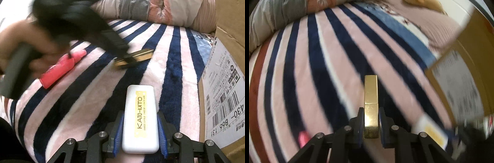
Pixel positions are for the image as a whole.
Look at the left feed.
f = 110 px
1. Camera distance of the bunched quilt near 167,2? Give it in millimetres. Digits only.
386
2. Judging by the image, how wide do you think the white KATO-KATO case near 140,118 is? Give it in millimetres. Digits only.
34
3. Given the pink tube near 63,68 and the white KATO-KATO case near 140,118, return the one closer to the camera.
white KATO-KATO case
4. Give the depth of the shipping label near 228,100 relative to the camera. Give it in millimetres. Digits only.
68
